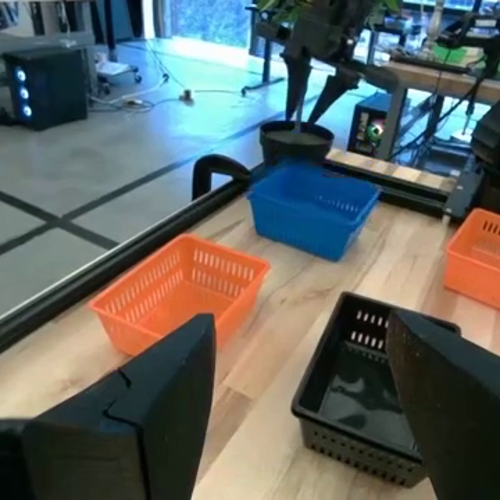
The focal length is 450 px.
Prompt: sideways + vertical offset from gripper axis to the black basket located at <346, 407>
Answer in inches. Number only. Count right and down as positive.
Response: [2.5, 8.0]

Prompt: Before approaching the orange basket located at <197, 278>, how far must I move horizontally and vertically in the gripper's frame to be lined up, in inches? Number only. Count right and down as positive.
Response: [-3.3, 5.8]

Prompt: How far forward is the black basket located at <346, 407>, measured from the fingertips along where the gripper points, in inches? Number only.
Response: 8.8

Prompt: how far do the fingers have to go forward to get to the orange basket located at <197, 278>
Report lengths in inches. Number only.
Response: 15.1

